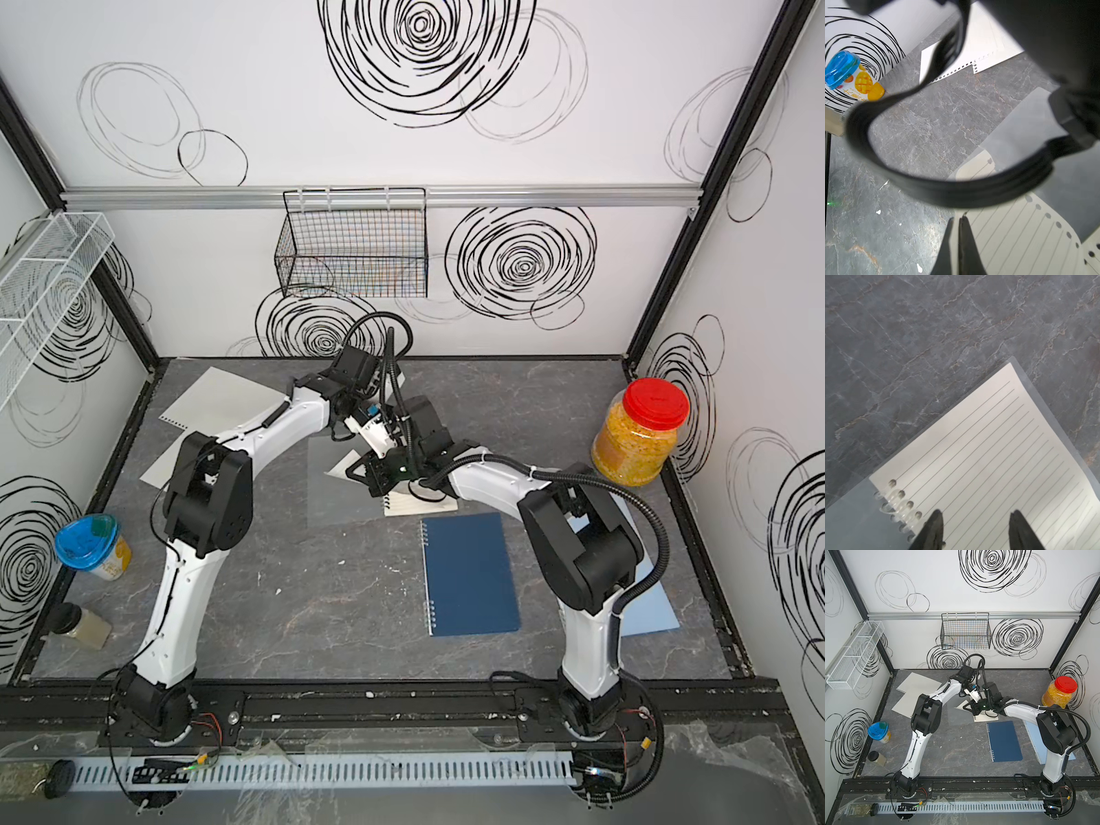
The separation between the fingertips and the spiral seen at (899,508) measures 0.074 m.
